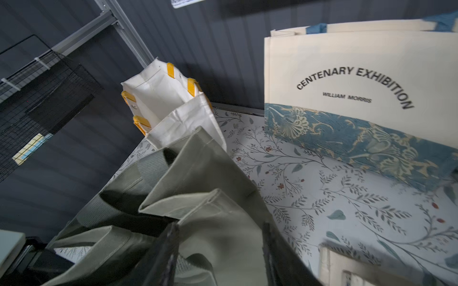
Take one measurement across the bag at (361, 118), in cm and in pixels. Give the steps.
Real span ≈ 25.5 cm
Edges: (361, 30), (361, 167)
Span in pixels = 167 - 30 = 137 px
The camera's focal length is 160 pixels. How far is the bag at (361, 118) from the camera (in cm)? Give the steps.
Depth = focal length · real span / span in pixels = 160 · 25.5 / 137 = 29.8 cm
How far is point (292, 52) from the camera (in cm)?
33.7
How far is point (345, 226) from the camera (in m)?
0.312
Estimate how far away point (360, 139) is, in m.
0.346
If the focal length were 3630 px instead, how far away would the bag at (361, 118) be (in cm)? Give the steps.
Depth = focal length · real span / span in pixels = 3630 · 25.5 / 137 = 675.7 cm
